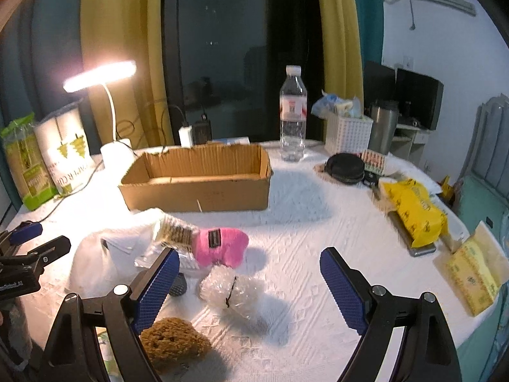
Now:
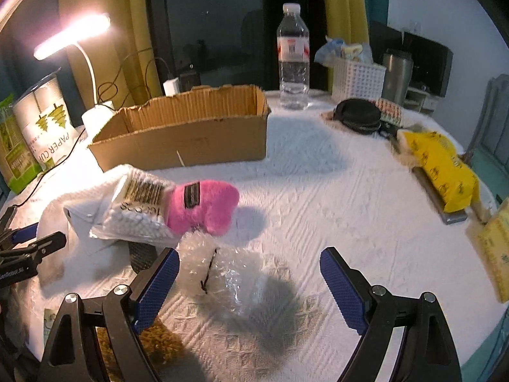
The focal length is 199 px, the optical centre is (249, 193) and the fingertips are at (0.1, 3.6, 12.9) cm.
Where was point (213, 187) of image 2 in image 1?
[230, 234]
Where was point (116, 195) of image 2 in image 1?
[155, 235]
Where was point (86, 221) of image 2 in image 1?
[125, 252]
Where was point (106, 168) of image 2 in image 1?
[132, 206]
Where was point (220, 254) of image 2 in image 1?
[239, 280]
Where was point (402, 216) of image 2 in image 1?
[373, 254]
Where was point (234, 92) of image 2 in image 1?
[243, 149]
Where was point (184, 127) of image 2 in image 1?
[205, 183]
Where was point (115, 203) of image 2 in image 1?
[156, 242]
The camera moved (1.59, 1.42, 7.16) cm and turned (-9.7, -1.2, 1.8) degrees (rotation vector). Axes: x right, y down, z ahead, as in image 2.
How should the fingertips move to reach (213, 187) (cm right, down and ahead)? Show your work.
In image 1: (230, 234)
Lens distortion: small
With the camera's turn undone = (230, 234) rotated by (9.7, 1.2, -1.8) degrees = (235, 200)
Shift in x = 235 - 213 = 22 px
Pixels from centre = 235 - 249 = -14 px
Depth = (focal length × move right - pixels from centre × move ahead) / shift = (199 × 1.59 - (-14) × 7.16) / 22 = (316.41 - (-100.24)) / 22 = 416.65 / 22 = 18.9 cm
Right of the camera = (x - centre x) × depth / focal length = (213 - 249) × 18.9 / 199 = -3.4 cm
Down from the camera = (y - centre y) × depth / focal length = (187 - 193) × 18.9 / 199 = -0.6 cm
From the fingertips = (right, down, depth) - fingertips = (-3.4, -0.6, 18.9) - (0.1, 3.6, 12.9) = (-3.5, -4.2, 6.0) cm
Would closing now pinch that exact spot? no
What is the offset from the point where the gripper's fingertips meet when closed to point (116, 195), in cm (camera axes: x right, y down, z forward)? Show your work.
In image 1: (155, 235)
Lens distortion: too large to triangulate
Estimated depth ≈ 15.8 cm
Right of the camera ≈ -12.6 cm
Down from the camera ≈ 0.1 cm
From the fingertips = (right, down, depth) - fingertips = (-12.6, 0.1, 15.8) - (0.1, 3.6, 12.9) = (-12.7, -3.5, 2.9) cm
Would closing now pinch that exact spot? no
